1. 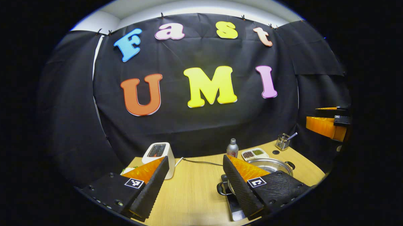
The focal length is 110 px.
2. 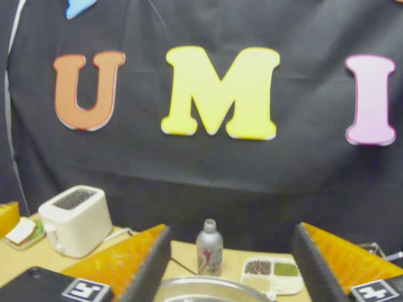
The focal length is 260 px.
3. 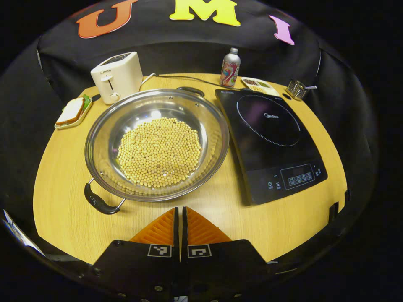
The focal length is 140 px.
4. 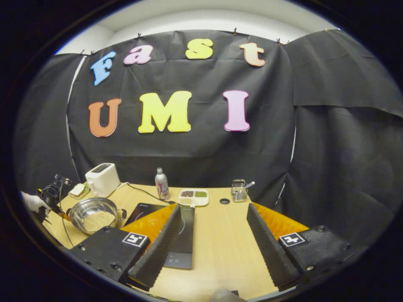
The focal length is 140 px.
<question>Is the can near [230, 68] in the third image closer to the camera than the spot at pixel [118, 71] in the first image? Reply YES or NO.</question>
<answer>YES</answer>
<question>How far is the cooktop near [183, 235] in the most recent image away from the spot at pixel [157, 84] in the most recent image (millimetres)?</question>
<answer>941mm</answer>
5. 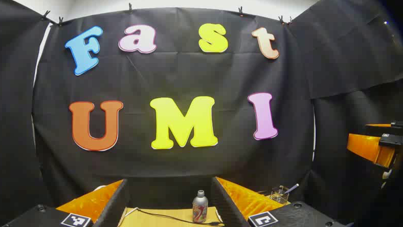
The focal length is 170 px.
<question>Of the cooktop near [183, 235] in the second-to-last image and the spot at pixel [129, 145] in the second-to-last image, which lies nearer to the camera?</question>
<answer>the cooktop near [183, 235] in the second-to-last image</answer>
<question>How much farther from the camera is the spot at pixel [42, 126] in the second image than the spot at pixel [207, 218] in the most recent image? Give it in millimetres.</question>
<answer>308mm</answer>
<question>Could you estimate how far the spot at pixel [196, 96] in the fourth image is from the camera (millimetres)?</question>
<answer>780mm</answer>
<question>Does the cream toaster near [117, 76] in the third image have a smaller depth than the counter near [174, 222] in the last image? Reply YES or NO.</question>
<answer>YES</answer>
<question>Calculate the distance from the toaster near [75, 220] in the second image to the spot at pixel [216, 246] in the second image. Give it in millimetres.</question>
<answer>385mm</answer>
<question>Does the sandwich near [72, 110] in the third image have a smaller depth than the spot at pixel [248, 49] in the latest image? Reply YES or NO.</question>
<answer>YES</answer>
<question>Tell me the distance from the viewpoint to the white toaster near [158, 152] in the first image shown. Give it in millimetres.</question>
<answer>464mm</answer>
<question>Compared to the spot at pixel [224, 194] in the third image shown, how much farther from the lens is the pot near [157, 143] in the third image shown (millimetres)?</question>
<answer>44mm</answer>
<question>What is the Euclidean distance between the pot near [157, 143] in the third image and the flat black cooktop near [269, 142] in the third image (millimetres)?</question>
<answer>239mm</answer>
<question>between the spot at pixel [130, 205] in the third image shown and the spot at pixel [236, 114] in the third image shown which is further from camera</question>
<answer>the spot at pixel [236, 114] in the third image shown</answer>
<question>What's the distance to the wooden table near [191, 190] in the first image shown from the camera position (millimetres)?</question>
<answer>356mm</answer>
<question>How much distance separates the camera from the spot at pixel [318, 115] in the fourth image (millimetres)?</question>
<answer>523mm</answer>
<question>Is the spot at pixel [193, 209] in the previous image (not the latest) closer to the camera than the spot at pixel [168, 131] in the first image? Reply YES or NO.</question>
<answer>YES</answer>
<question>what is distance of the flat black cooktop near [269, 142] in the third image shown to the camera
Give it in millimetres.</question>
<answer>254mm</answer>
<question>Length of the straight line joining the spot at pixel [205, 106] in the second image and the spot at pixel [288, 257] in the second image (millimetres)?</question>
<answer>565mm</answer>
